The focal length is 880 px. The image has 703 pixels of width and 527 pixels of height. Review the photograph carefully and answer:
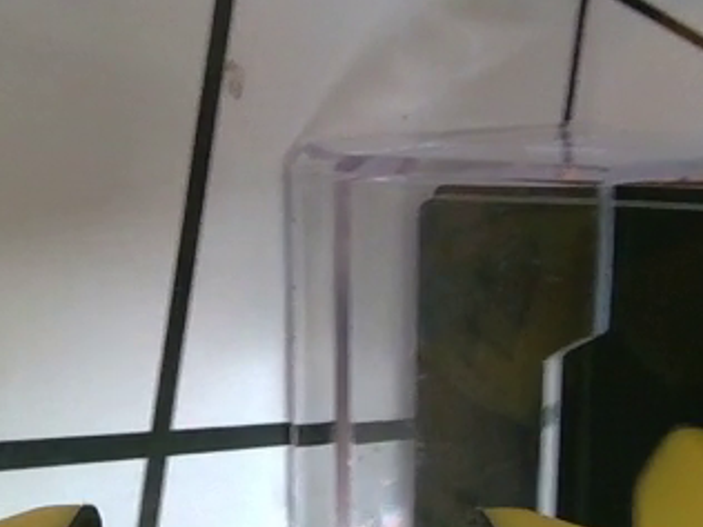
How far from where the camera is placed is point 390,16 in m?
0.155

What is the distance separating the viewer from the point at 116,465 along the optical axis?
12.6 centimetres

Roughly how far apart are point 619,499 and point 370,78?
0.082 meters

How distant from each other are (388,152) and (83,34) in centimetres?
6.4

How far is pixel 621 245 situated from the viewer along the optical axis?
5.75 inches

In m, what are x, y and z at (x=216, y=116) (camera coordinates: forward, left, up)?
(0.130, 0.020, 0.022)

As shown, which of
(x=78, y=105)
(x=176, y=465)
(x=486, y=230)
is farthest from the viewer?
(x=486, y=230)

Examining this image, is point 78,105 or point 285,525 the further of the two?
point 285,525

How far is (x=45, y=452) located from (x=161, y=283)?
2.8 centimetres

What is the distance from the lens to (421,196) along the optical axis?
16.8 centimetres

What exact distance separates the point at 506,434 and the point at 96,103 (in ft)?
0.298

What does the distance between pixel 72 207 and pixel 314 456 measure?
66 millimetres

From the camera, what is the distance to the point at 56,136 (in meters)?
0.112

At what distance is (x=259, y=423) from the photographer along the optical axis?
14.6 centimetres

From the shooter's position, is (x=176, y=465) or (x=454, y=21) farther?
(x=454, y=21)

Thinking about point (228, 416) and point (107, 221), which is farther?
point (228, 416)

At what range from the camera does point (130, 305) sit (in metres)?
0.124

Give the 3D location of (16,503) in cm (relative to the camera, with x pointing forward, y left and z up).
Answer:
(11.5, 4.5, -3.2)

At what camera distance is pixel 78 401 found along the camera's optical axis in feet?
0.394

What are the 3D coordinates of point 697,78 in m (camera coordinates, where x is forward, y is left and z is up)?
(0.247, -0.094, 0.051)

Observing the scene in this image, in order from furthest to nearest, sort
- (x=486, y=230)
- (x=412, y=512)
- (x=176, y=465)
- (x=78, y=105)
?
1. (x=412, y=512)
2. (x=486, y=230)
3. (x=176, y=465)
4. (x=78, y=105)

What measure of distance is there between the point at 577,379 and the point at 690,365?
18mm

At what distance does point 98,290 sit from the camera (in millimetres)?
120
